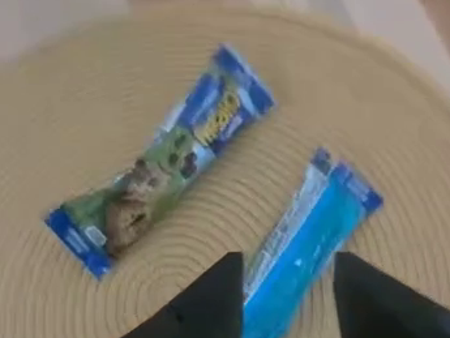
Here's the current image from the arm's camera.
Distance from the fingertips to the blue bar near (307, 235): 3.6 inches.
